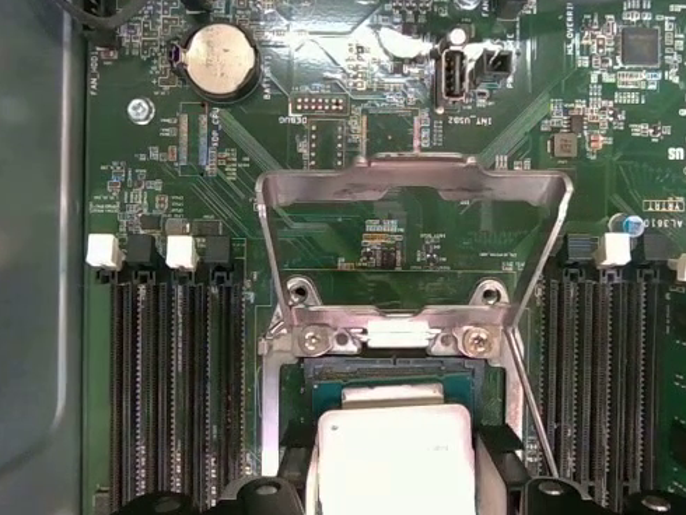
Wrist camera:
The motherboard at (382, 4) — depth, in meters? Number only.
0.159
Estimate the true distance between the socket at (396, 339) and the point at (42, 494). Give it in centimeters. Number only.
10.3
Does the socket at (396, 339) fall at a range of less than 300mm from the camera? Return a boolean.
true
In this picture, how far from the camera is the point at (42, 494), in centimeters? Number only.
15.2
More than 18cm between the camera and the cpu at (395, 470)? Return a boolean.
false
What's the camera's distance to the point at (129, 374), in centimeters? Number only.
16.4
